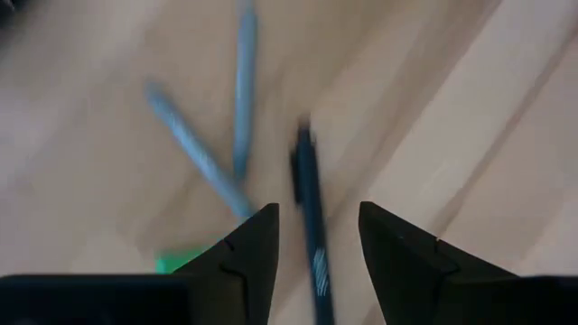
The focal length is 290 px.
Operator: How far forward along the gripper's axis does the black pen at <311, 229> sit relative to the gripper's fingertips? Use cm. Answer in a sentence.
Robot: Looking down the gripper's axis, the fingertips are behind the black pen at <311, 229> by 2.3 centimetres.
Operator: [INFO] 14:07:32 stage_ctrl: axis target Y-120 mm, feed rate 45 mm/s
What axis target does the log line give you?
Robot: The axis target in the log line is Y-120 mm.
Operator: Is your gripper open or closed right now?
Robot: My gripper is open.
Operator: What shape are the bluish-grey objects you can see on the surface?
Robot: Long and thin
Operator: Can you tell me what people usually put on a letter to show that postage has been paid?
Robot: A postage stamp
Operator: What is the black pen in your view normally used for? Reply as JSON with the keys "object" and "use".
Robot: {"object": "black pen", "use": "writing"}
